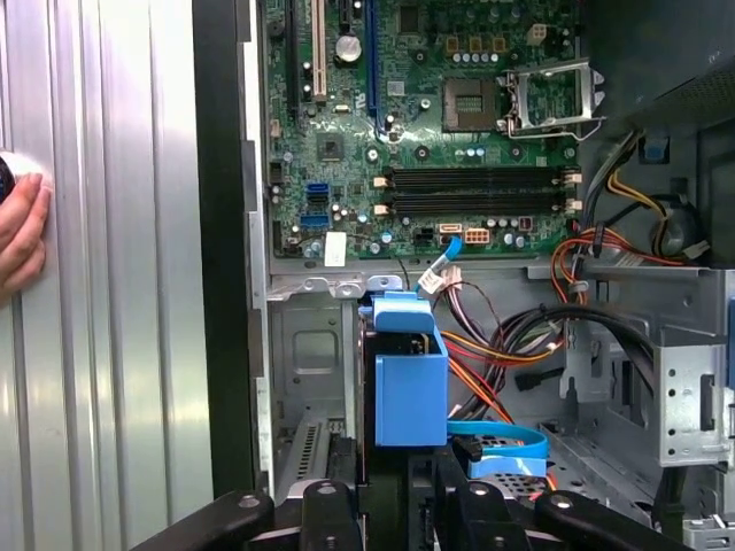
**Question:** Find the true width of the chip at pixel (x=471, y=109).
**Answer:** 4.1cm

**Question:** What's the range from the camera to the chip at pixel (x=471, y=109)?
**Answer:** 35.5cm

